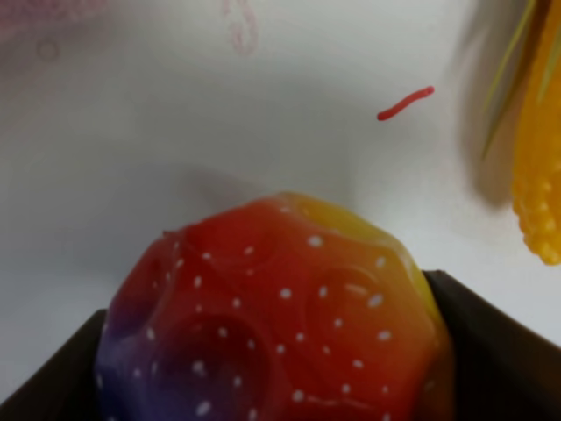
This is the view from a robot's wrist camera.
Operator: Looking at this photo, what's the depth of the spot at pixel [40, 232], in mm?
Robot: Looks like 143 mm.
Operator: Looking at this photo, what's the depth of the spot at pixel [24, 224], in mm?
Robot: Looks like 142 mm.
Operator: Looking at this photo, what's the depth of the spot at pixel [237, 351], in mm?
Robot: Looks like 80 mm.
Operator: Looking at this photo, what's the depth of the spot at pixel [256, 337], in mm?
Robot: Looks like 80 mm.
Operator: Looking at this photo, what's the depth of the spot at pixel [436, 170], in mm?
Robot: Looks like 145 mm.
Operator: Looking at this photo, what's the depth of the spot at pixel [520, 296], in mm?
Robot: Looks like 152 mm.
